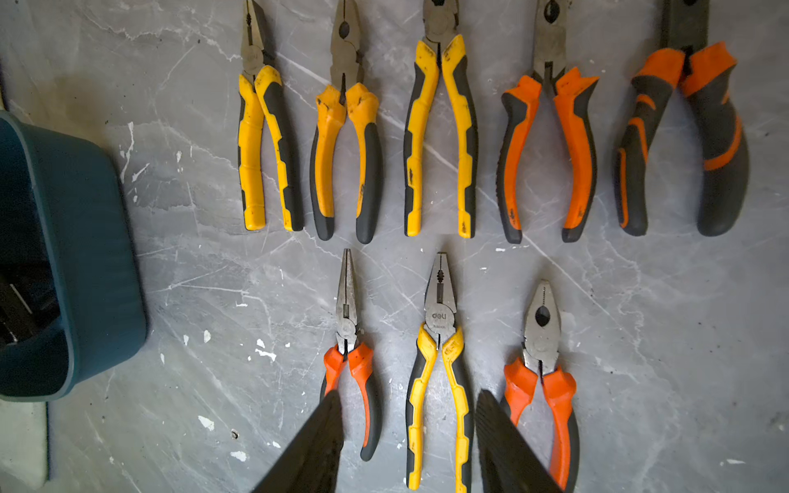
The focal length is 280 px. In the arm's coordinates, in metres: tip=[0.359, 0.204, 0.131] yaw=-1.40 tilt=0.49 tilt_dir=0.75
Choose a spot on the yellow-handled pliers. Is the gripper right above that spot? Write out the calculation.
Yellow-handled pliers: at (259, 79)
Where the gripper would land: (446, 314)
Error right in the image ≈ -0.149 m
Error up in the image ≈ 0.167 m
Image right, in the arm's axes = (cos(yaw), sin(yaw)) = (cos(-1.40), sin(-1.40)) = (0.170, -0.985)
Image up, in the arm's axes = (-sin(yaw), cos(yaw)) = (0.985, 0.170)
Move = error right × image right + error up × image up = -0.149 × (0.170, -0.985) + 0.167 × (0.985, 0.170) = (0.139, 0.175) m
Target = tip + move = (0.359, 0.204) + (0.139, 0.175) = (0.498, 0.379) m
Length of the move = √(0.139² + 0.175²) = 0.223 m
Lined up (within 0.02 m)? 0.223 ≥ 0.02, so no
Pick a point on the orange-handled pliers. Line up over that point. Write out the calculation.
Orange-handled pliers: at (538, 367)
Where the gripper would land: (446, 314)
Error right in the image ≈ 0.062 m
Error up in the image ≈ -0.031 m
Image right, in the arm's axes = (cos(yaw), sin(yaw)) = (cos(-1.40), sin(-1.40)) = (0.170, -0.985)
Image up, in the arm's axes = (-sin(yaw), cos(yaw)) = (0.985, 0.170)
Move = error right × image right + error up × image up = 0.062 × (0.170, -0.985) + (-0.031) × (0.985, 0.170) = (-0.020, -0.066) m
Target = tip + move = (0.359, 0.204) + (-0.020, -0.066) = (0.339, 0.138) m
Length of the move = √((-0.020)² + (-0.066)²) = 0.069 m
Lined up to begin with (within 0.02 m)? 0.069 ≥ 0.02, so no
